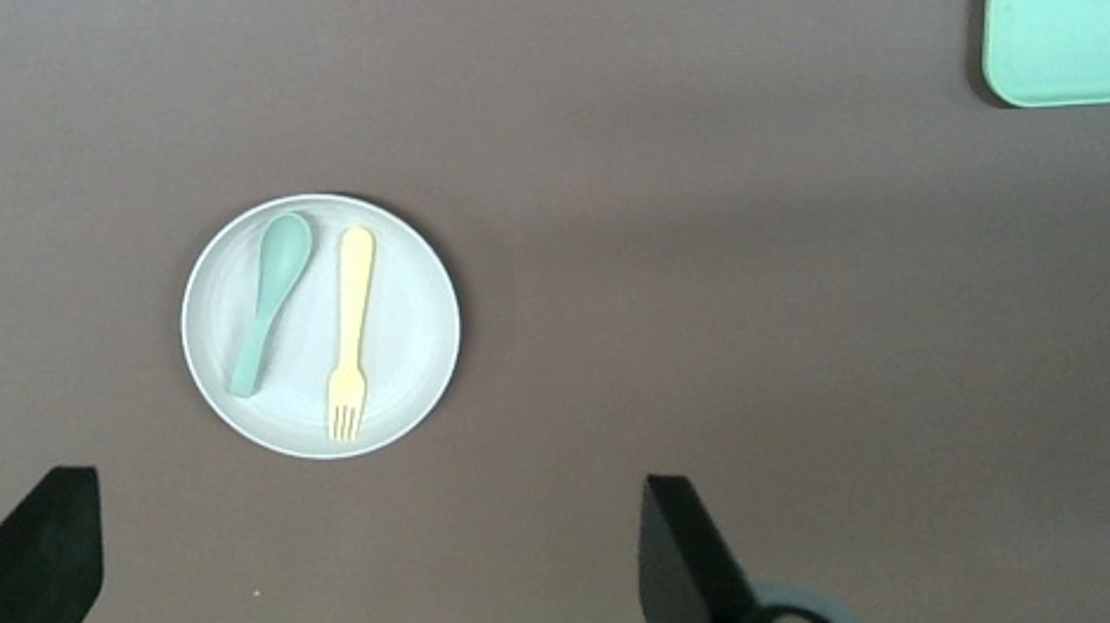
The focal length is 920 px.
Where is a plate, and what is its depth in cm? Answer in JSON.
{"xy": [410, 342], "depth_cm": 67.8}
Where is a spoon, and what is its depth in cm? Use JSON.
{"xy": [289, 240], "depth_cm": 65.2}
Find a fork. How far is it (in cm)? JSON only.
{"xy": [358, 247], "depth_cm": 66.0}
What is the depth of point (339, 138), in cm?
65.6
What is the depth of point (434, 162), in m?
0.659
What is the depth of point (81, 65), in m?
0.644
